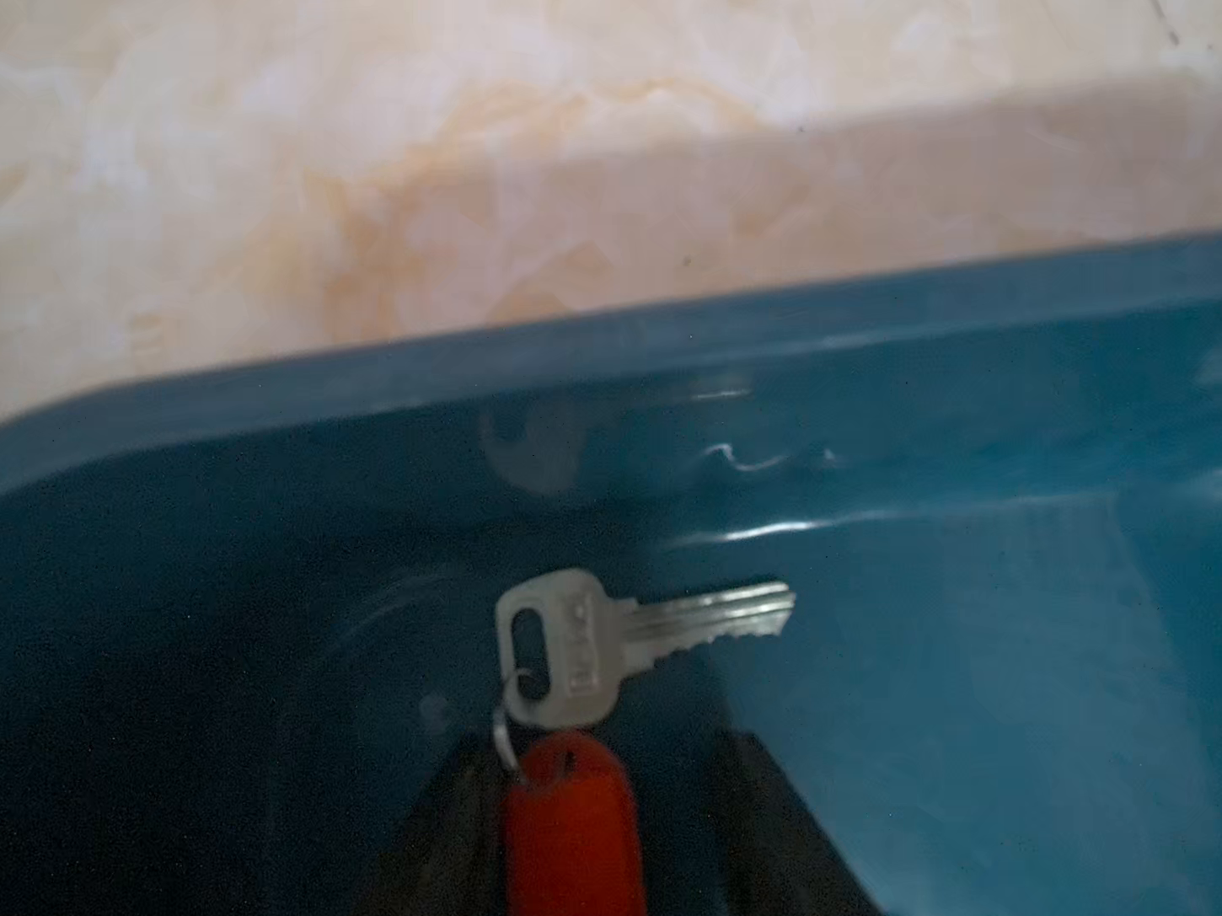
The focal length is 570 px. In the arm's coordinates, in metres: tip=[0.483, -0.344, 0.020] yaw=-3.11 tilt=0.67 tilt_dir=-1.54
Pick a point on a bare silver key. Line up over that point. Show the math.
Bare silver key: pixel (607, 640)
Where the gripper would land: (603, 763)
Error right in the image ≈ 0.002 m
Error up in the image ≈ 0.019 m
Image right, in the arm's axes = (cos(yaw), sin(yaw)) = (cos(-3.11), sin(-3.11)) = (-1.000, -0.032)
Image up, in the arm's axes = (-sin(yaw), cos(yaw)) = (0.032, -1.000)
Move = error right × image right + error up × image up = 0.002 × (-1.000, -0.032) + 0.019 × (0.032, -1.000) = (-0.001, -0.019) m
New position = tip + move = (0.483, -0.344) + (-0.001, -0.019) = (0.482, -0.363) m
Length of the move = √((-0.001)² + (-0.019)²) = 0.019 m
Already lined up (within 0.02 m)? 0.019 < 0.02, so yes
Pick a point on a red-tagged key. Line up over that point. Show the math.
Red-tagged key: pixel (568, 804)
Where the gripper would land: (603, 763)
Error right in the image ≈ -0.005 m
Error up in the image ≈ -0.003 m
Image right, in the arm's axes = (cos(yaw), sin(yaw)) = (cos(-3.11), sin(-3.11)) = (-1.000, -0.032)
Image up, in the arm's axes = (-sin(yaw), cos(yaw)) = (0.032, -1.000)
Move = error right × image right + error up × image up = -0.005 × (-1.000, -0.032) + (-0.003) × (0.032, -1.000) = (0.005, 0.003) m
New position = tip + move = (0.483, -0.344) + (0.005, 0.003) = (0.488, -0.341) m
Length of the move = √(0.005² + 0.003²) = 0.006 m
Already lined up (within 0.02 m)? 0.006 < 0.02, so yes
